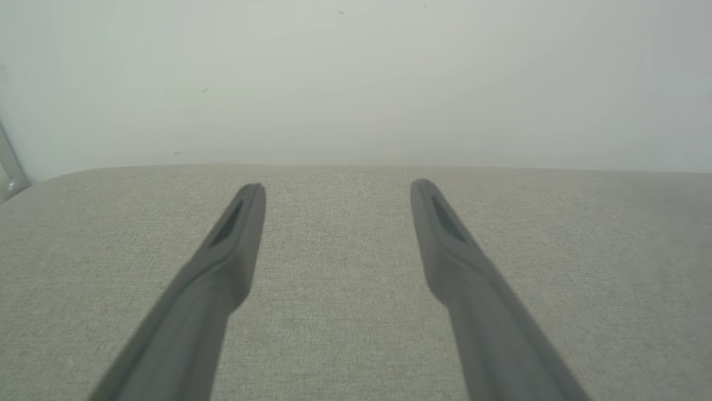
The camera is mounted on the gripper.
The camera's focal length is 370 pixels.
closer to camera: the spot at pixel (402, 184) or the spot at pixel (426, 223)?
spot at pixel (426, 223)
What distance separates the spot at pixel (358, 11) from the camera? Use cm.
49.7
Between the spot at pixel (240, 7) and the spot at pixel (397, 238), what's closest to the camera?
spot at pixel (397, 238)
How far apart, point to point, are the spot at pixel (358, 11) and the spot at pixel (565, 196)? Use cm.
35.9
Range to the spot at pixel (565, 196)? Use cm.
40.3
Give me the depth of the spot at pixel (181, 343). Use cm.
6.4
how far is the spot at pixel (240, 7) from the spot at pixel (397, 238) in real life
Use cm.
39.3
